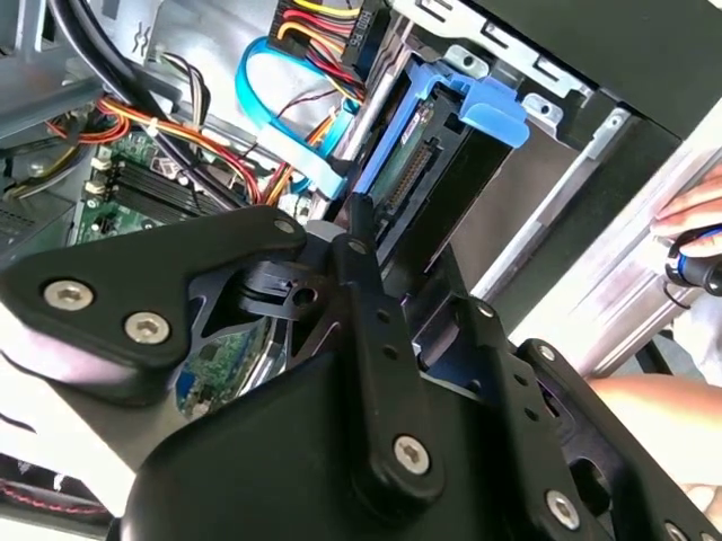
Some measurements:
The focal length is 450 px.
What's the spatial distance between point (x=209, y=306) and point (x=552, y=192) (centimetres)? No need to be exact. Answer in JSON. -> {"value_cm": 14}
Estimate the distance from the camera to point (x=209, y=306). In centimetres, please. No need to be exact. Answer in JSON. -> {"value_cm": 10}
Estimate the distance from the camera to point (x=698, y=64). In centimetres, please. No need to be exact. Answer in JSON. -> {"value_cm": 15}
